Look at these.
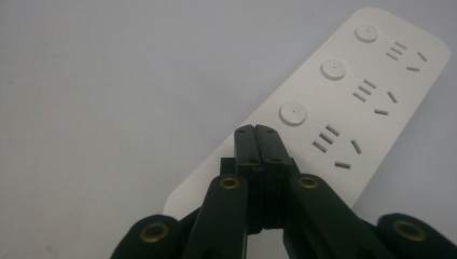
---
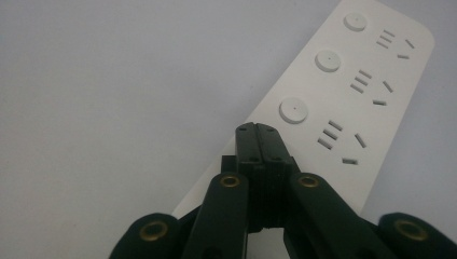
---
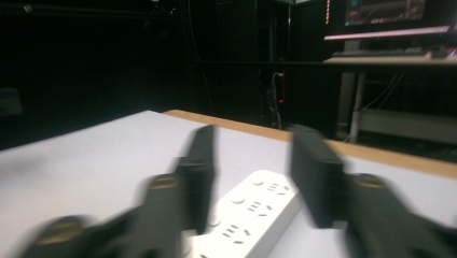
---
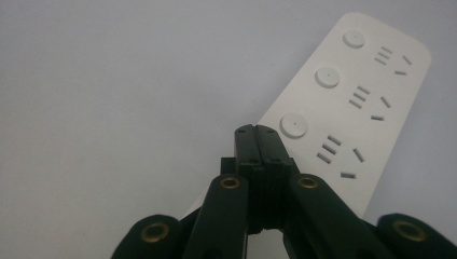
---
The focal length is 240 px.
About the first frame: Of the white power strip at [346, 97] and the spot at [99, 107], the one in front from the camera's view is the white power strip at [346, 97].
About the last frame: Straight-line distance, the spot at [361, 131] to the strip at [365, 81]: four centimetres.
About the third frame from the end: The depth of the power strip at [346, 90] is fourteen centimetres.
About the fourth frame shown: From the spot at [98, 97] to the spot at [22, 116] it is five centimetres.
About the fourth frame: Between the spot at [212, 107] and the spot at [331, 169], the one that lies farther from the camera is the spot at [212, 107].
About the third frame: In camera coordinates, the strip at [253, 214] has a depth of twenty-five centimetres.
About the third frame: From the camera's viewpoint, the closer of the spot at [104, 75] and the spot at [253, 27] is the spot at [104, 75].
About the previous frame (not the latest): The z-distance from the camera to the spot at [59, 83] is one hundred one centimetres.
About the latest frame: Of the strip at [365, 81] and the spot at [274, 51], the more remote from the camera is the spot at [274, 51].
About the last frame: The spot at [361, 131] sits fourteen centimetres from the camera.
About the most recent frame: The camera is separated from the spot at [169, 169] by fifteen centimetres.
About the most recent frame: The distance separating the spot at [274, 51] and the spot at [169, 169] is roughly thirteen centimetres.
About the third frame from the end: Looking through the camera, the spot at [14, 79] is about sixteen centimetres away.
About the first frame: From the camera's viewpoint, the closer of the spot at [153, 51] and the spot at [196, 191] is the spot at [196, 191].
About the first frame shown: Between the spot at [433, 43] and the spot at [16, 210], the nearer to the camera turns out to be the spot at [16, 210].
